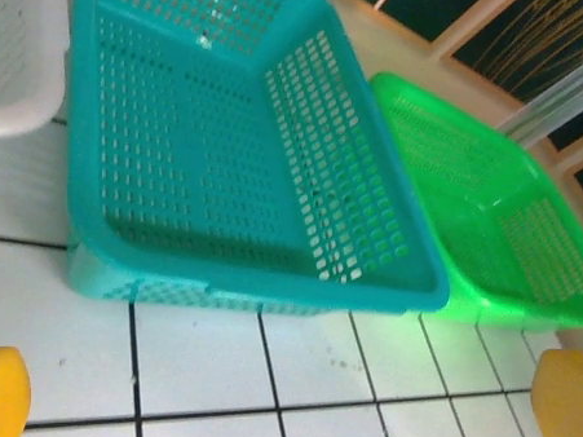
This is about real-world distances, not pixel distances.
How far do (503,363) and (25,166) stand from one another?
0.505 meters

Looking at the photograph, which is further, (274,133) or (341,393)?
(274,133)

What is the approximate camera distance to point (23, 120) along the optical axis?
0.673 ft

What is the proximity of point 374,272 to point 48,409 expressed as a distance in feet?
0.760

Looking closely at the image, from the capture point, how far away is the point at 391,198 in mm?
397

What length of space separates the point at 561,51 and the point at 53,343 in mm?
739

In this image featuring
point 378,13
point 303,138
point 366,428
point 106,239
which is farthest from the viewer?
point 378,13

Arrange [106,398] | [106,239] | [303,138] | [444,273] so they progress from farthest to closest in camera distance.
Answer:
[303,138] → [444,273] → [106,398] → [106,239]

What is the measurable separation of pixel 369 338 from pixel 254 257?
12.8cm

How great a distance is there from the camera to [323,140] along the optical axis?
45.4cm

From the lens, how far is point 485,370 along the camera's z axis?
21.08 inches

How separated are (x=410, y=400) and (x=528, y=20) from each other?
1.643 feet

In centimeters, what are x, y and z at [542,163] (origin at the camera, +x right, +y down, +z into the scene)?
(39.5, -8.7, 81.4)

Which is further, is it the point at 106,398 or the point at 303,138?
the point at 303,138

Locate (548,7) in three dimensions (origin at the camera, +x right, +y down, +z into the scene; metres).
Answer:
(0.324, -0.266, 0.637)

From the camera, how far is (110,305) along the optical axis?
1.002ft

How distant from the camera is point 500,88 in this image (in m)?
0.757

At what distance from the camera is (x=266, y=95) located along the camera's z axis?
516 mm

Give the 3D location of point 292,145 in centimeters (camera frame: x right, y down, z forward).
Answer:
(0.1, -6.8, 47.4)

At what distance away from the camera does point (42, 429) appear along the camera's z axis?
24.9 centimetres

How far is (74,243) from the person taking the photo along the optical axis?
0.275 meters

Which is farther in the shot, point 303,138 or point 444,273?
point 303,138

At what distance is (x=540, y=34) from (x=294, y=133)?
1.374 feet
